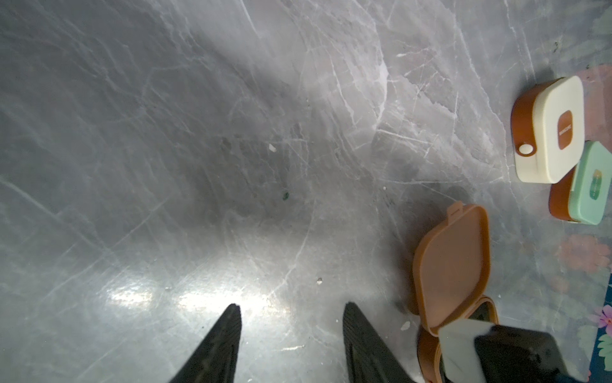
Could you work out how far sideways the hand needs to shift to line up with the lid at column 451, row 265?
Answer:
right by 15.8 cm
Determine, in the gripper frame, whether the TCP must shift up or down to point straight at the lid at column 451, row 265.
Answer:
down
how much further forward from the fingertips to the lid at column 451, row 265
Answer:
roughly 9.9 cm
